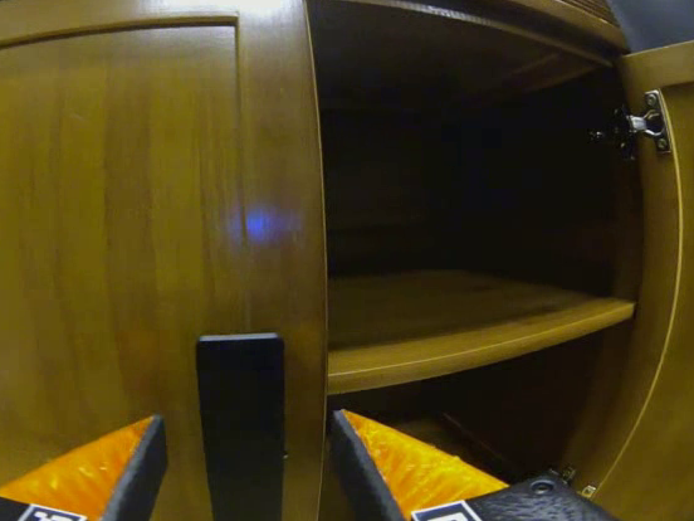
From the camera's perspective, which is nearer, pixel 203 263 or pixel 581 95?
pixel 203 263

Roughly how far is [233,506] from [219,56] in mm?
221

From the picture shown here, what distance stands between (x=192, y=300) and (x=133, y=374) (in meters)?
0.045

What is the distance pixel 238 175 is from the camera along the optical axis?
0.147m

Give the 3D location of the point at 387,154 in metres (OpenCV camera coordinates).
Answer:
(0.059, -0.160, 0.524)

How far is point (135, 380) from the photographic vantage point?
5.56 inches

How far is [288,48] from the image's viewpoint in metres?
0.147

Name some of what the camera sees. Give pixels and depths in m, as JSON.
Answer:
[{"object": "dark handle", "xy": [240, 442], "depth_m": 0.140}]

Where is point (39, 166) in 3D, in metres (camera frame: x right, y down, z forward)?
(-0.117, -0.042, 0.118)

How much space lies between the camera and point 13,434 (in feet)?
0.403

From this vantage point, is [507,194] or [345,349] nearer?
[345,349]

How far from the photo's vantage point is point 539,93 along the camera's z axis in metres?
0.328

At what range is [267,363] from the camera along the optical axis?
0.465 feet

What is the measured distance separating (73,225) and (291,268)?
8.8 centimetres

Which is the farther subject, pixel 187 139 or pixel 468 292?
pixel 468 292

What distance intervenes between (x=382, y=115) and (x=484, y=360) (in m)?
0.414

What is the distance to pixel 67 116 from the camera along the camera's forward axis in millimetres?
119

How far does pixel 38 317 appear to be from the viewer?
0.409ft
